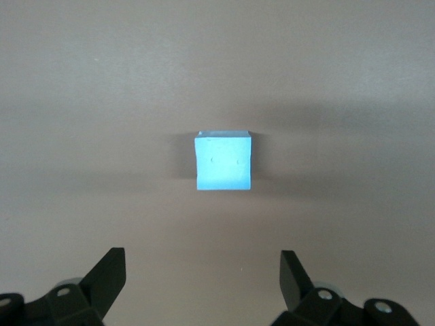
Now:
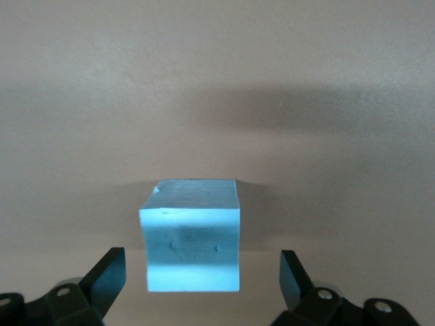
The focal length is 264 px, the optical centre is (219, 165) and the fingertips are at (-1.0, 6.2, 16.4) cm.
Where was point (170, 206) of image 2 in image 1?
[211, 136]
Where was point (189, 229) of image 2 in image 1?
[222, 150]
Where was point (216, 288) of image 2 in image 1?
[237, 187]
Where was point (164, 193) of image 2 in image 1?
[205, 134]
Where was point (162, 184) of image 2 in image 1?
[202, 132]
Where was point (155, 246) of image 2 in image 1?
[202, 160]
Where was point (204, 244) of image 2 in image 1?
[230, 159]
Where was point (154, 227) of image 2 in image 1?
[202, 148]
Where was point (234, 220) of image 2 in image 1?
[248, 144]
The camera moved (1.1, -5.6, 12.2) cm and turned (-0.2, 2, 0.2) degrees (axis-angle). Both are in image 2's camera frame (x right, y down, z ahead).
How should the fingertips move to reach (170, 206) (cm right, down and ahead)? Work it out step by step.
Match in image 1: (211, 136)
Lens distortion: small
With the camera's turn undone = (211, 136) rotated by (0.2, -2, -0.2) degrees = (202, 135)
Parallax in y = 135 - 206 = -71 px
Pixels from centre = 135 - 165 = -30 px
Depth = (focal length * move down - pixels from centre * move ahead) / parallax = (264 * (-5.6) - (-30) * 12.2) / (-71) = (-1478.4 - (-366)) / (-71) = -1112.4 / (-71) = 15.7 cm
Right of the camera = (x - centre x) * depth / focal length = (170 - 219) * 15.7 / 264 = -2.9 cm
Down from the camera = (y - centre y) * depth / focal length = (206 - 165) * 15.7 / 264 = 2.4 cm
Offset = (right, down, depth) - fingertips = (-2.9, 2.4, 15.7) - (-1.0, 6.2, 16.4) = (-1.9, -3.8, -0.7) cm
Between the fingers? no
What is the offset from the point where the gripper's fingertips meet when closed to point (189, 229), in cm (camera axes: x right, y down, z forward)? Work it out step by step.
Match in image 1: (222, 150)
Lens distortion: small
With the camera's turn undone = (222, 150) rotated by (0.2, -2, -0.2) degrees = (213, 149)
Parallax in y = 149 - 229 = -80 px
Pixels from centre = 149 - 165 = -16 px
Depth = (focal length * move down - pixels from centre * move ahead) / parallax = (264 * (-5.6) - (-16) * 12.2) / (-80) = (-1478.4 - (-195.2)) / (-80) = -1283.2 / (-80) = 16.0 cm
Right of the camera = (x - centre x) * depth / focal length = (189 - 219) * 16.0 / 264 = -1.8 cm
Down from the camera = (y - centre y) * depth / focal length = (229 - 165) * 16.0 / 264 = 3.9 cm
Offset = (right, down, depth) - fingertips = (-1.8, 3.9, 16.0) - (-1.0, 6.2, 16.4) = (-0.8, -2.3, -0.4) cm
Between the fingers? no
